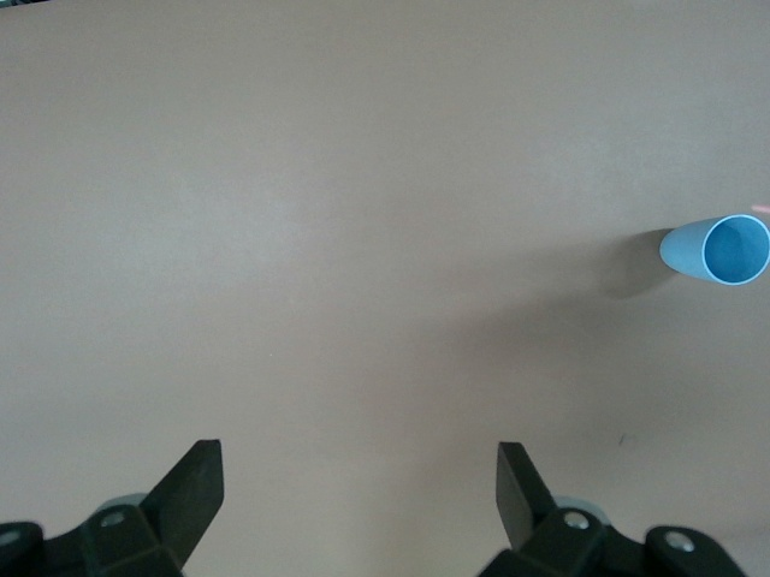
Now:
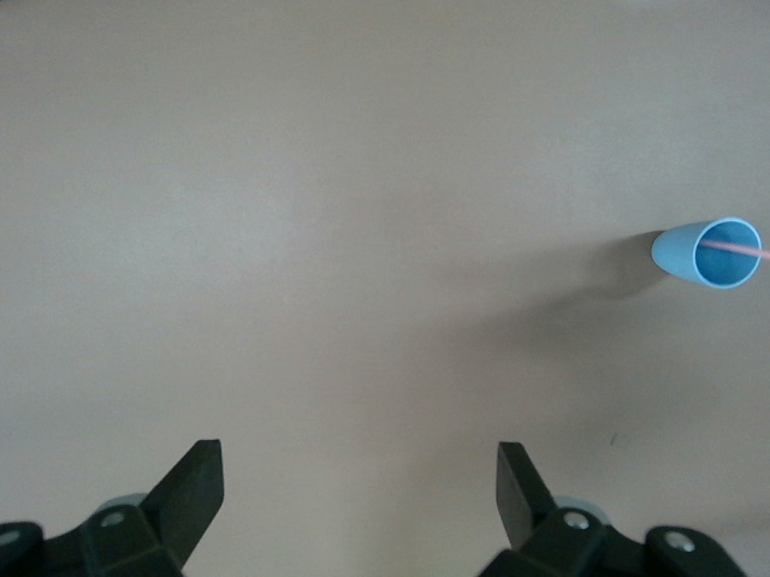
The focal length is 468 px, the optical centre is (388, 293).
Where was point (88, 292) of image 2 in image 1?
[97, 294]
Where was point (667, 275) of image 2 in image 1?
[676, 273]
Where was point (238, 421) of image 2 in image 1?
[246, 421]
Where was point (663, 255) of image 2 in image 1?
[672, 252]
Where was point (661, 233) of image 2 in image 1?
[669, 231]
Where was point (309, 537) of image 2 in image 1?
[317, 537]
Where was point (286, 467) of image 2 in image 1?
[294, 466]
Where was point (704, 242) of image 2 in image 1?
[713, 239]
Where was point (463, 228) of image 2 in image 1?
[469, 228]
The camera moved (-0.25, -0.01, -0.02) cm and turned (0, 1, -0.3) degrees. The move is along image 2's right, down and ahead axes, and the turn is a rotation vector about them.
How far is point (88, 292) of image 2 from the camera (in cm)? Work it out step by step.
In image 1: (97, 294)
Lens distortion: small
With the camera's turn undone = (97, 294) rotated by (0, -1, 0.3) degrees = (86, 292)
Parallax in x = 86 − 88 = -2 px, too small to triangulate
Depth ≈ 61.7 cm
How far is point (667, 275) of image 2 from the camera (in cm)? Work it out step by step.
In image 1: (676, 273)
Lens distortion: small
With the camera's turn undone = (676, 273) rotated by (0, -1, 0.3) degrees = (665, 275)
Parallax in x = 665 − 667 = -2 px, too small to triangulate
Depth ≈ 62.4 cm
